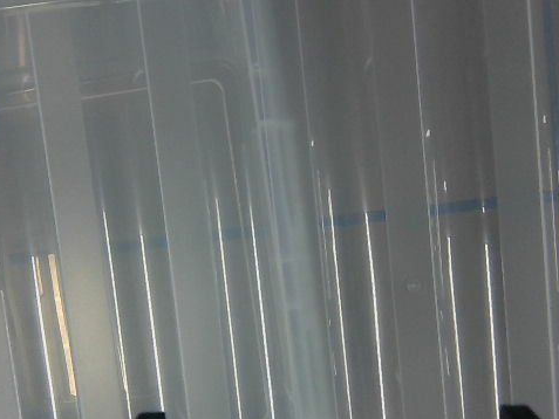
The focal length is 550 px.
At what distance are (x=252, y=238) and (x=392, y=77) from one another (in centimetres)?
18.6

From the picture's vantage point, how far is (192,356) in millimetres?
490

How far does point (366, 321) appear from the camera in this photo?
1.600ft

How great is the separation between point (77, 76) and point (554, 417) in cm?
52.5

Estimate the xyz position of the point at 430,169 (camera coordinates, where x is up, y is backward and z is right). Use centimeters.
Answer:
(3.6, -47.9, 13.3)

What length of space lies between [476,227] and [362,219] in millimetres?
102

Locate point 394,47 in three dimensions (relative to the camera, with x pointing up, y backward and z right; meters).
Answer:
(0.140, -0.474, 0.099)

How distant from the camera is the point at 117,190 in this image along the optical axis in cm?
48.2

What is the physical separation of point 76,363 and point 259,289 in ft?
0.586

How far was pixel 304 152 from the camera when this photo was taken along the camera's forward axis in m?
0.479

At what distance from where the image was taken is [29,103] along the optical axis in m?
0.478

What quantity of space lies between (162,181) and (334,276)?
17.4 cm

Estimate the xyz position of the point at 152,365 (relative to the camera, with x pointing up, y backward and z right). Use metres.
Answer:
(-0.141, -0.491, -0.114)

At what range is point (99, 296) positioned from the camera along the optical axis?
48.8 cm

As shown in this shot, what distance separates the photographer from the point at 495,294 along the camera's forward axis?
19.09 inches

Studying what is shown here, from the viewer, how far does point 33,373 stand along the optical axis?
19.40 inches

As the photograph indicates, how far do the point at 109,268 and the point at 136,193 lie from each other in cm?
7.1

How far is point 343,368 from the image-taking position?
0.490m
